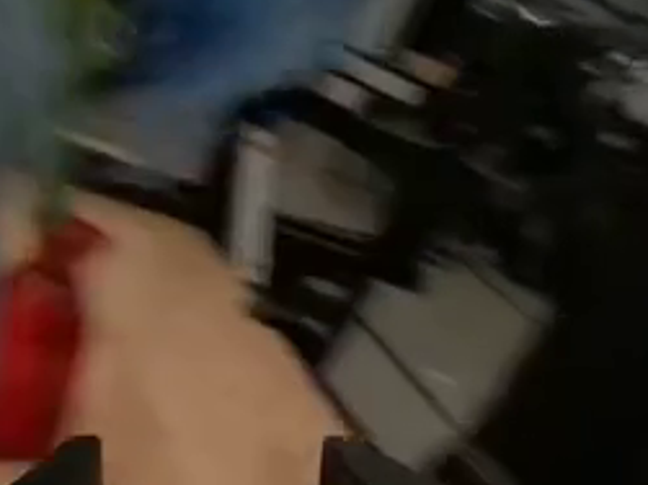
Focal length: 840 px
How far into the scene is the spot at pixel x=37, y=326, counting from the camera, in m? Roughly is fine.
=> 0.35m, roughly.
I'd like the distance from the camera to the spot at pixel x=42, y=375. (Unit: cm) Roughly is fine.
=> It's 36cm away.
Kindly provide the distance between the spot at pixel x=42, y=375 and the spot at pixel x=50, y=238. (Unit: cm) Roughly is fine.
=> Roughly 6cm.
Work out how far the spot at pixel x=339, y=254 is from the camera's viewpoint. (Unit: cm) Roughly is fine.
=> Somewhere near 90cm.
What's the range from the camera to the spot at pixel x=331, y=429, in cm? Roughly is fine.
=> Approximately 54cm.
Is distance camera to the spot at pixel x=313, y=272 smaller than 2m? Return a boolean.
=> True
